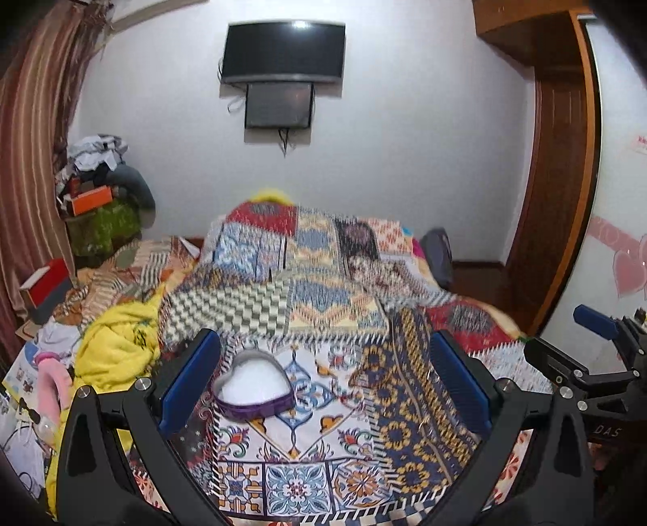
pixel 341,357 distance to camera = 35.9 cm.
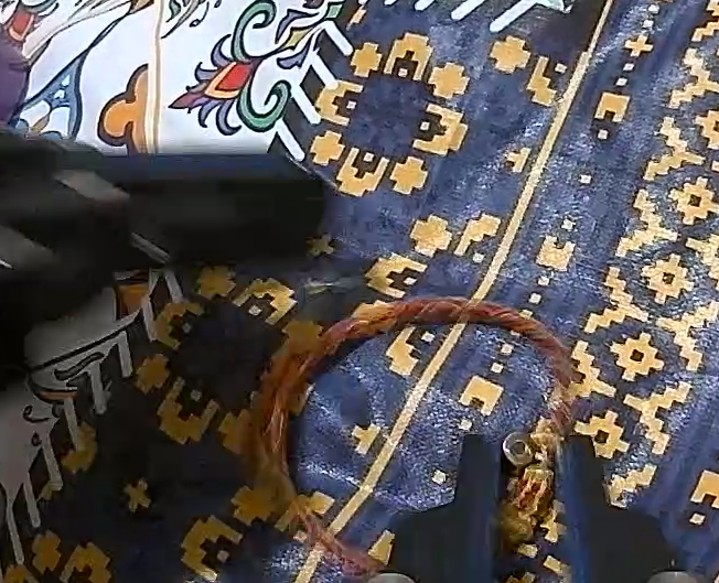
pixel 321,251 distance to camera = 15.4 cm.
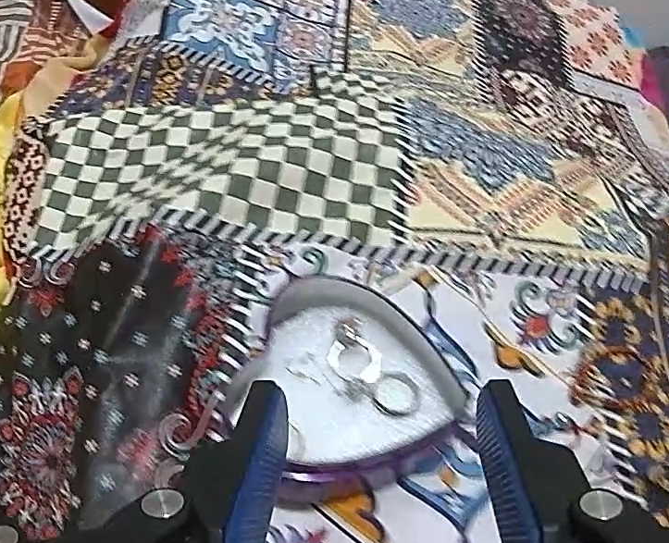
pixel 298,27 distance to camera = 60.8 cm.
